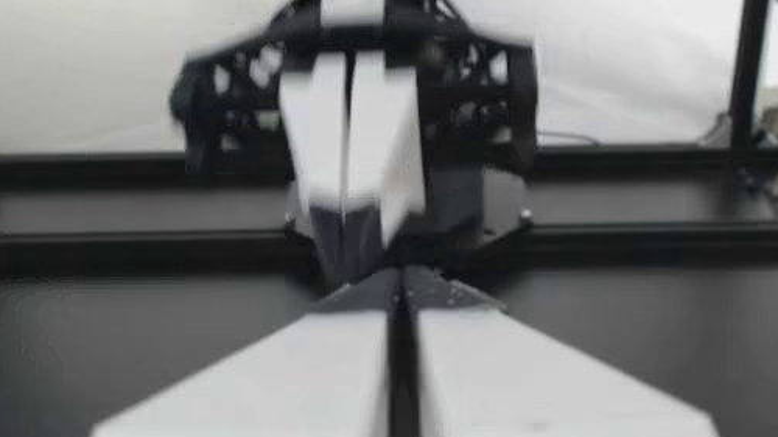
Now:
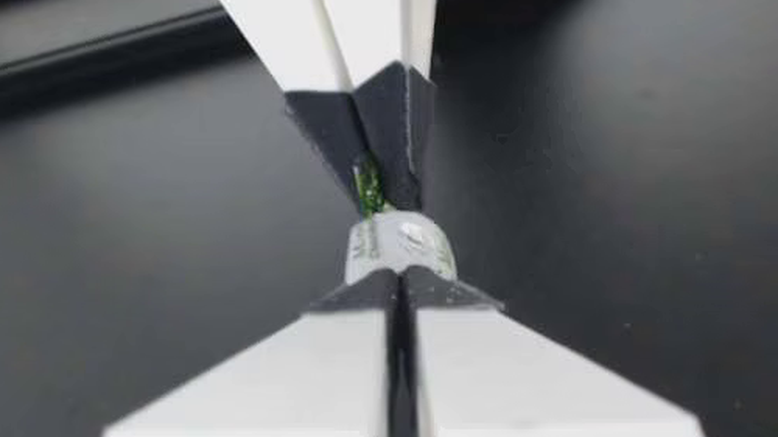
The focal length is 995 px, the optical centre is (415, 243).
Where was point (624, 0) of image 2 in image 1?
[528, 300]
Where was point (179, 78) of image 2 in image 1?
[170, 278]
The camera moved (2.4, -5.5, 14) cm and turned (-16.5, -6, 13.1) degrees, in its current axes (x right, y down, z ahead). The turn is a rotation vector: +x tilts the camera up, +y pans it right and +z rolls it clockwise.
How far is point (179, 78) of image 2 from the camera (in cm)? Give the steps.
Match in image 1: (170, 278)
Lens distortion: small
With the camera's turn undone = (170, 278) rotated by (16.5, 6, -13.1) degrees = (255, 35)
Shift in x = 255 - 179 = 76 px
Pixels from centre = 255 - 415 = -160 px
Depth = (focal length * move right - pixels from centre * move ahead) / shift = (995 * 2.4 - (-160) * 14) / 76 = (2388 - (-2240)) / 76 = 4628 / 76 = 60.9 cm
